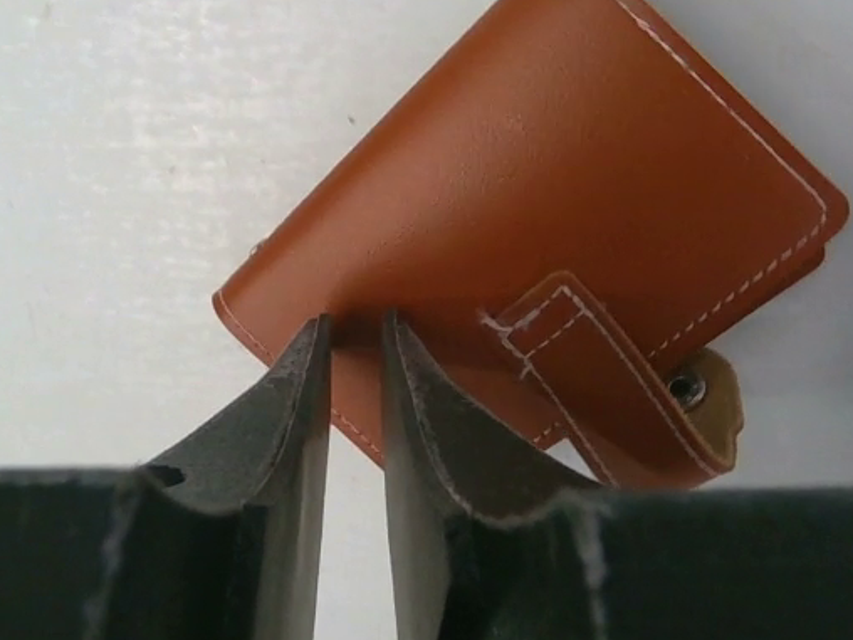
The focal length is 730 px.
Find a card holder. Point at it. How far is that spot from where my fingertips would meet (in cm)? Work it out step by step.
Where the fingertips would meet: at (359, 343), depth ≈ 14.9 cm
Card holder: at (571, 197), depth ≈ 12.6 cm
Forward = object depth - fingertip depth = 12.6 - 14.9 = -2.3 cm
Right of the fingertips ≈ 3.7 cm
Down from the fingertips ≈ -2.8 cm
Total distance = √(forward² + right² + down²) = √((-2.3)² + 3.7² + (-2.8)²) = 5.2 cm
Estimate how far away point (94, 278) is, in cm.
17.9
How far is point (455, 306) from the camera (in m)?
0.136
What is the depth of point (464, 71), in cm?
12.6
